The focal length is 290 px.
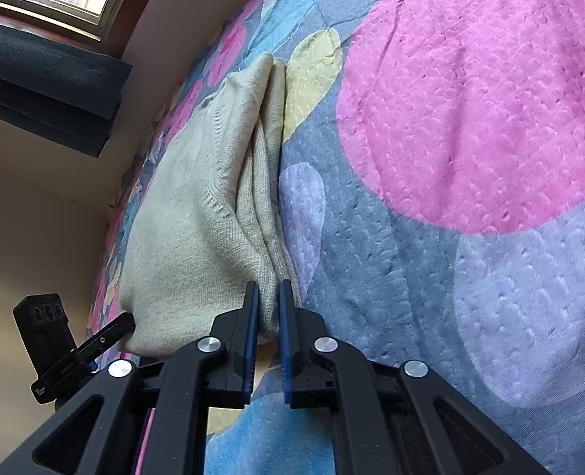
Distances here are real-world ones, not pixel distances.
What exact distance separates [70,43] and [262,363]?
1.049 m

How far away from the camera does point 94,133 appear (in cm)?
69.5

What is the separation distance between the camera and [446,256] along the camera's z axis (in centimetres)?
7.7

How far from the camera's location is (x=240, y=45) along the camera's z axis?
1.173 ft

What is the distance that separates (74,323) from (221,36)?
1309mm

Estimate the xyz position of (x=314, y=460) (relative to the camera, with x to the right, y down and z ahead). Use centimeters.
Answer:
(1.0, 8.0, 8.1)

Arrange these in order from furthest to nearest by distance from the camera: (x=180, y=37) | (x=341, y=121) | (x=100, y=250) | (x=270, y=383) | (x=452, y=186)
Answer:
(x=100, y=250)
(x=180, y=37)
(x=341, y=121)
(x=270, y=383)
(x=452, y=186)

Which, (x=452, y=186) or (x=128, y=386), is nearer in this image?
(x=128, y=386)

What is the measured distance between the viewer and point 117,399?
53 mm

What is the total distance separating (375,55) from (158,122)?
2.593 feet

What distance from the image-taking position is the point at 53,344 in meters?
0.218

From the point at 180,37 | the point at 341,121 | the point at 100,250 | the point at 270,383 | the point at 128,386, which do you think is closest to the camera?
the point at 128,386

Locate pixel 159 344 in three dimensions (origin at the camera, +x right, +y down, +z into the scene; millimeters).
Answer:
(-86, 72, 168)

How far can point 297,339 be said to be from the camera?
86 mm

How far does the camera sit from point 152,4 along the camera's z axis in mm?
485

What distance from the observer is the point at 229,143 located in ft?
0.544

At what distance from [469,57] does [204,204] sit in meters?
0.147

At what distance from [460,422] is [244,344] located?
0.220 feet

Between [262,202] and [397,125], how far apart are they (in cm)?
7.9

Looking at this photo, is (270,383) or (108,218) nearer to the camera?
(270,383)

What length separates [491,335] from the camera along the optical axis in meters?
0.059

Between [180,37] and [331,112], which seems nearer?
[331,112]

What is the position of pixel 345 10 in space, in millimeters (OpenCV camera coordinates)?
(45, -173, 169)
